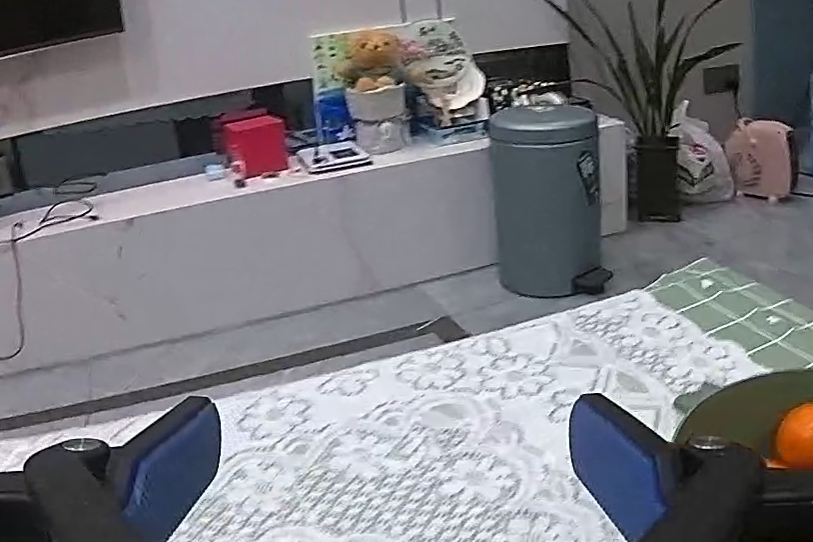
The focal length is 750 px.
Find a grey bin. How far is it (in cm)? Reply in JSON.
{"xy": [541, 147], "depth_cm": 156.4}
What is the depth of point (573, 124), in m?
1.56
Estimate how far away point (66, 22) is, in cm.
153.6
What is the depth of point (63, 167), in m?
1.75
